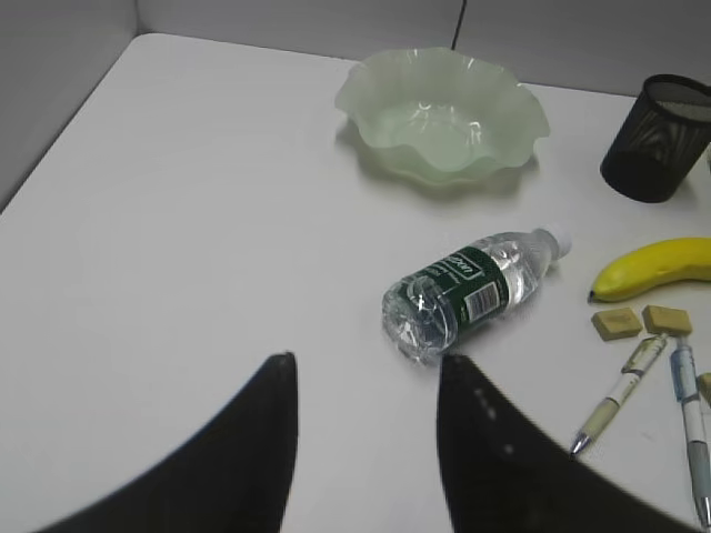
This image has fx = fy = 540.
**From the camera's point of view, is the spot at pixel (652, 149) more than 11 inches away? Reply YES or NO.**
YES

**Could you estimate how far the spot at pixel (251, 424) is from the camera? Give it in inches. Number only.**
3.4

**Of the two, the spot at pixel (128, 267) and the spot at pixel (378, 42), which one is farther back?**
spot at pixel (378, 42)

